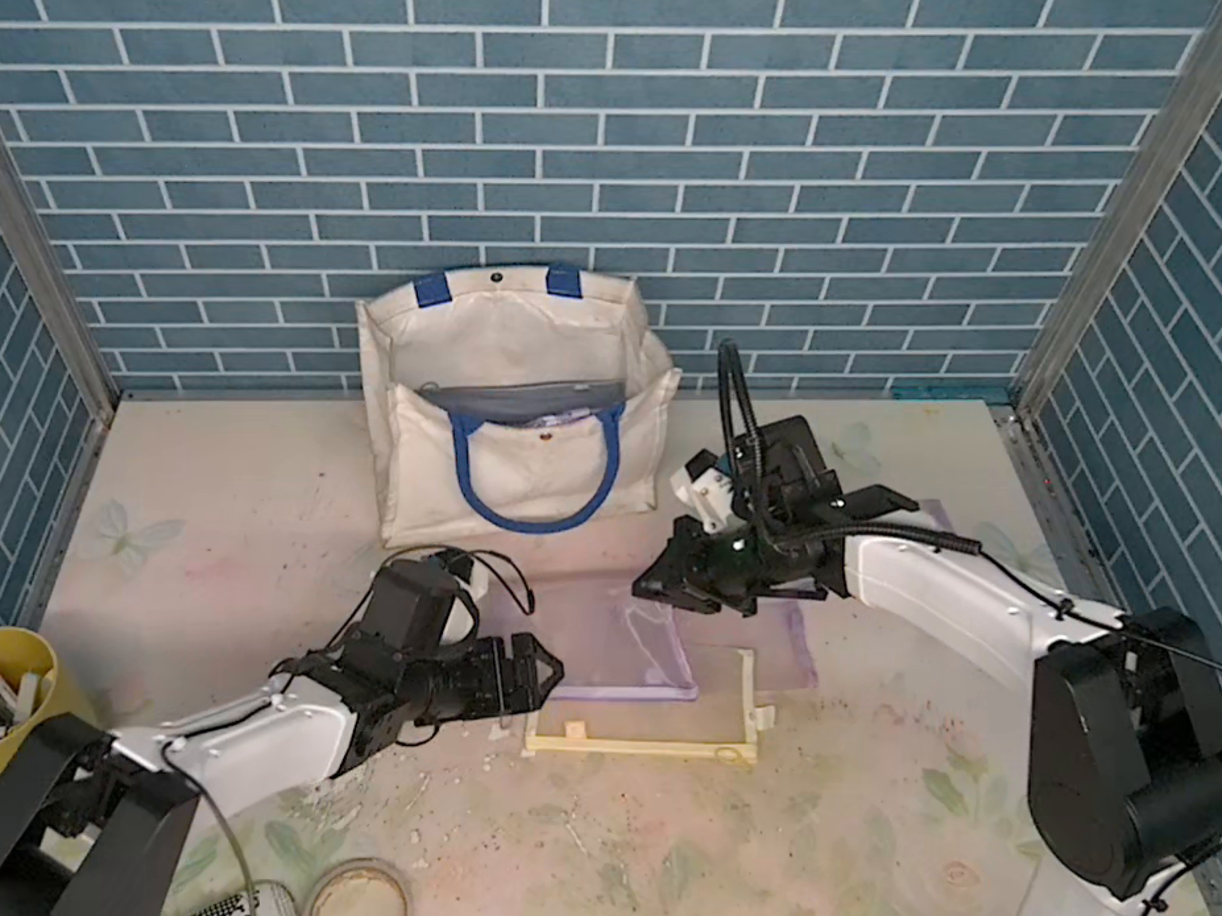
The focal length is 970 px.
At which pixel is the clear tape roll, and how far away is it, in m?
(360, 912), 0.836 m
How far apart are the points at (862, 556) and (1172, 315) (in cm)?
59.8
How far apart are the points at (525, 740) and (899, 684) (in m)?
0.381
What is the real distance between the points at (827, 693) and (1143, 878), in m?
0.477
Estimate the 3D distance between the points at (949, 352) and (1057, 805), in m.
0.828
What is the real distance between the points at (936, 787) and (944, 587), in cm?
41.1
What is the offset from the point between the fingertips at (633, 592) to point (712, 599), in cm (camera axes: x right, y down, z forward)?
5.9, -0.3, -8.1
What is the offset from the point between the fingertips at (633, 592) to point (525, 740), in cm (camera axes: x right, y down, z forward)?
-10.2, 14.5, 2.5
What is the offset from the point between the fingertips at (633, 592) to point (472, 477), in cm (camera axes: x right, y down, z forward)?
-15.4, -10.8, 5.1
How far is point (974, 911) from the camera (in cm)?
84.5
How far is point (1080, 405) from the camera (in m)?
1.178
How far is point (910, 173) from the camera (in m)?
1.026
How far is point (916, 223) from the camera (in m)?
1.079
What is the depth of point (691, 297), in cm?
115.3
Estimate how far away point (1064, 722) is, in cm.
49.6
